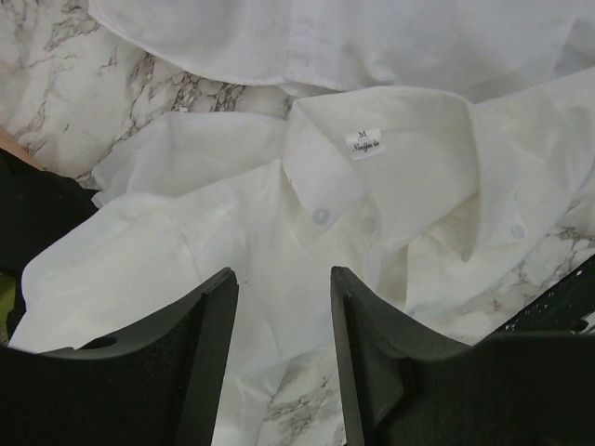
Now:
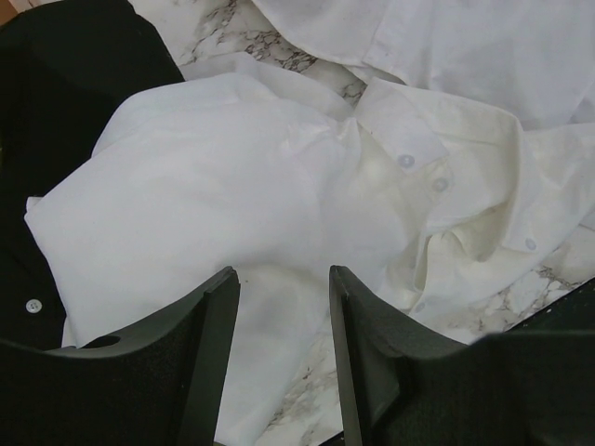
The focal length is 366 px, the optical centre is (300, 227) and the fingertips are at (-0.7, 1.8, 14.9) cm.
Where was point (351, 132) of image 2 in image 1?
[270, 186]
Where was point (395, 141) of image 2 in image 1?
[311, 191]
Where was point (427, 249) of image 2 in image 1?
[406, 255]
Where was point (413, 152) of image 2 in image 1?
[327, 202]
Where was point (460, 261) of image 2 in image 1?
[447, 258]
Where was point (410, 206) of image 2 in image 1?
[351, 242]
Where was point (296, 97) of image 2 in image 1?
[223, 147]
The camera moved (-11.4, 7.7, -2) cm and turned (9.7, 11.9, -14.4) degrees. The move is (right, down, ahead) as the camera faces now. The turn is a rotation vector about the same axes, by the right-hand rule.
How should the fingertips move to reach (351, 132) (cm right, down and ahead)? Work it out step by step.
In image 1: (270, 186)
Lens distortion: small
Corrected for the turn = (270, 186) rotated by (-9.7, -11.9, 14.4) degrees = (196, 231)
Parallax in x = 196 - 351 = -155 px
Pixels from centre = 196 - 300 = -104 px
Depth = (focal length * move right - pixels from centre * move ahead) / parallax = (366 * (-11.4) - (-104) * (-2)) / (-155) = (-4172.4 - 208) / (-155) = -4380.4 / (-155) = 28.3 cm
Right of the camera = (x - centre x) * depth / focal length = (351 - 300) * 28.3 / 366 = 3.9 cm
Down from the camera = (y - centre y) * depth / focal length = (132 - 227) * 28.3 / 366 = -7.3 cm
Offset = (right, down, depth) - fingertips = (3.9, -7.3, 28.3) - (-0.7, 1.8, 14.9) = (4.6, -9.1, 13.4) cm
Is that point where the fingertips would close? no
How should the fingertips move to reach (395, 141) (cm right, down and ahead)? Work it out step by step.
In image 1: (311, 191)
Lens distortion: small
Corrected for the turn = (311, 191) rotated by (-9.7, -11.9, 14.4) degrees = (236, 247)
Parallax in x = 236 - 395 = -159 px
Pixels from centre = 236 - 300 = -64 px
Depth = (focal length * move right - pixels from centre * move ahead) / parallax = (366 * (-11.4) - (-64) * (-2)) / (-159) = (-4172.4 - 128) / (-159) = -4300.4 / (-159) = 27.0 cm
Right of the camera = (x - centre x) * depth / focal length = (395 - 300) * 27.0 / 366 = 7.0 cm
Down from the camera = (y - centre y) * depth / focal length = (141 - 227) * 27.0 / 366 = -6.3 cm
Offset = (right, down, depth) - fingertips = (7.0, -6.3, 27.0) - (-0.7, 1.8, 14.9) = (7.7, -8.1, 12.1) cm
Is that point where the fingertips would close? no
